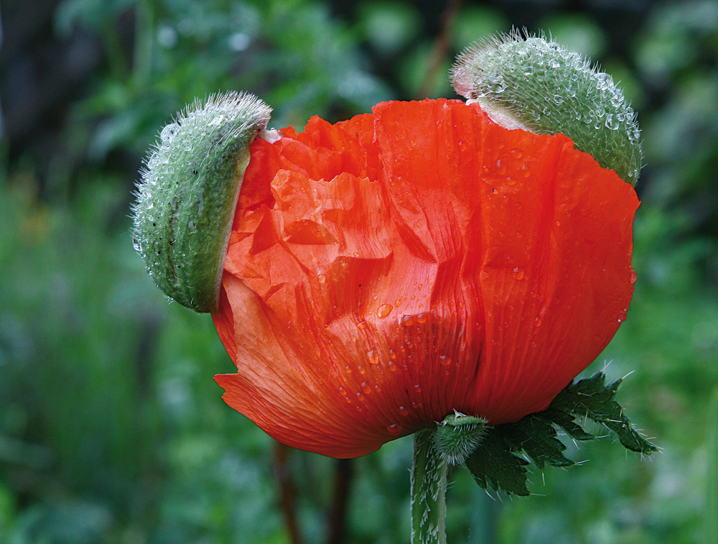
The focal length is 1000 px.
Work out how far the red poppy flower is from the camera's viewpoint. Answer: 15.8 cm
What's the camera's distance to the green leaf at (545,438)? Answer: 16.3 cm
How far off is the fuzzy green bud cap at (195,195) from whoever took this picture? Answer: 16.1 cm
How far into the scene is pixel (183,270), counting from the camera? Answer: 16.3 cm
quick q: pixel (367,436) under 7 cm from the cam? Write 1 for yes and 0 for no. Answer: 0
